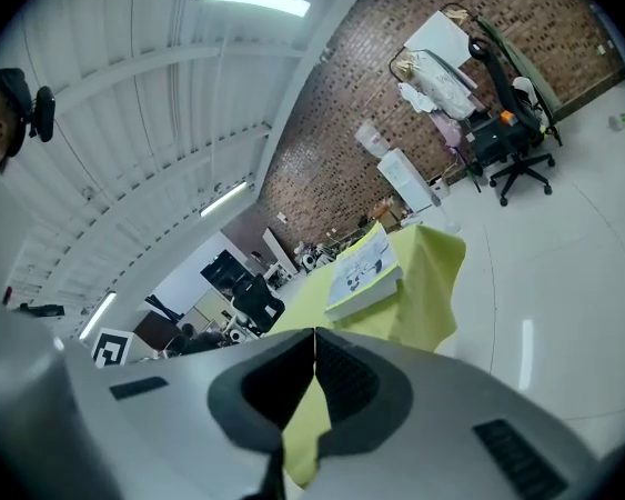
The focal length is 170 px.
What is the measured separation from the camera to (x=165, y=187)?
209.4cm

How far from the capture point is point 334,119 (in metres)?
2.171

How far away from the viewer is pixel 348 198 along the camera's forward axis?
3.020 meters

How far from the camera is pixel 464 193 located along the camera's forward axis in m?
1.463

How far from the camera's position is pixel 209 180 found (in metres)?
2.993

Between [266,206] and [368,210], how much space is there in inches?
119.95

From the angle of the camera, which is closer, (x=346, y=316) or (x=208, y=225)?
(x=346, y=316)

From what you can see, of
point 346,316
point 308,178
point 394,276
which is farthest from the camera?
point 308,178

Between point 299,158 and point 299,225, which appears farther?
point 299,225

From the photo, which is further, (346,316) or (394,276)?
(346,316)

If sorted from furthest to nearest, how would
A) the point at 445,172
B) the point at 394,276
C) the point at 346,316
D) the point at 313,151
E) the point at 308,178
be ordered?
the point at 308,178 > the point at 313,151 > the point at 445,172 > the point at 346,316 > the point at 394,276

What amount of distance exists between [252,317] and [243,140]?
296.6 centimetres

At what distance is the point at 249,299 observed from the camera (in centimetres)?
192.5

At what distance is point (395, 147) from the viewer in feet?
6.433

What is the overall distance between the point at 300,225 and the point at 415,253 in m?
4.132

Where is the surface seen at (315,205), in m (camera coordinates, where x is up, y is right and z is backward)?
(0.991, 0.073, -3.618)

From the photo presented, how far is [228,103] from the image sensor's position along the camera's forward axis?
1.817 metres

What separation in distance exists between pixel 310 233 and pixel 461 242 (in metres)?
4.020

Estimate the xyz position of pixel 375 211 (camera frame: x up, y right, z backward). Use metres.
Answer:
(0.563, 0.930, -2.346)

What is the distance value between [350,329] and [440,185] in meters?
2.277

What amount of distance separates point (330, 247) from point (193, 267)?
20.845 ft

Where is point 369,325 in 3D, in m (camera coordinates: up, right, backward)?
(-0.148, 0.112, -0.306)

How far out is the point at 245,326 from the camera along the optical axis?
2.093m
